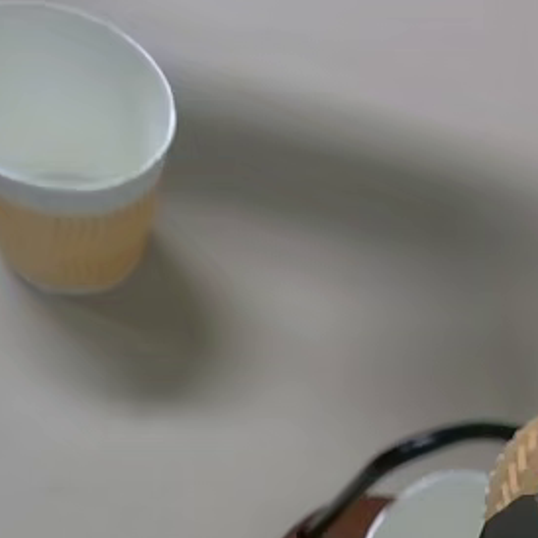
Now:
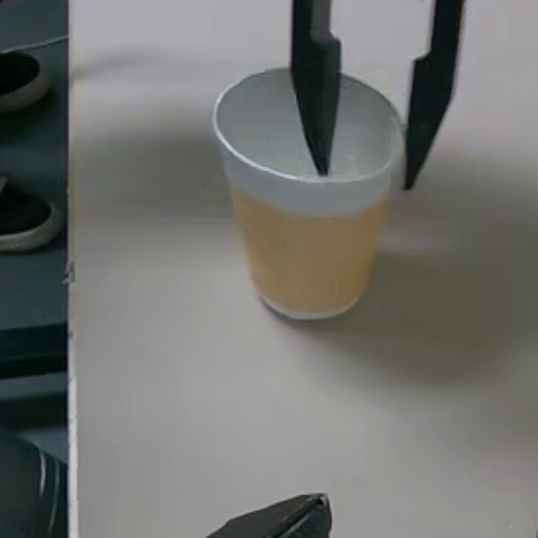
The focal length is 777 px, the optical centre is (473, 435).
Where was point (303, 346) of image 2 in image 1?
[47, 325]
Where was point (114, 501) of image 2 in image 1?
out of view
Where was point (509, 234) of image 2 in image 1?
[318, 249]
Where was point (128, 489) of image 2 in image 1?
out of view
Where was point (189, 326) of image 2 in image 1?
out of view
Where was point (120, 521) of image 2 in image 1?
out of view
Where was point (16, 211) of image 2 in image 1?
out of view
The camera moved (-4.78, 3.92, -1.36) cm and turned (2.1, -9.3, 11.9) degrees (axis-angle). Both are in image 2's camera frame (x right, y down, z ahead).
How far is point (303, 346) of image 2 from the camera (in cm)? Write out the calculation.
In image 1: (47, 325)
Lens distortion: small
With the camera's turn undone = (47, 325) rotated by (-2.1, 9.3, -11.9) degrees = (190, 432)
Parallax in x = 190 − 303 = -113 px
Pixels from centre = 190 − 473 = -283 px
Depth = (focal length × move right − pixels from centre × move ahead) ÷ parallax = (777 × (-4.78) − (-283) × (-1.36)) ÷ (-113) = (-3714.06 − 384.88) ÷ (-113) = -4098.94 ÷ (-113) = 36.3 cm
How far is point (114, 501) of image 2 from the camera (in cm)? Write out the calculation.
In image 1: out of view, so can't triangulate
Depth ≈ 30.9 cm
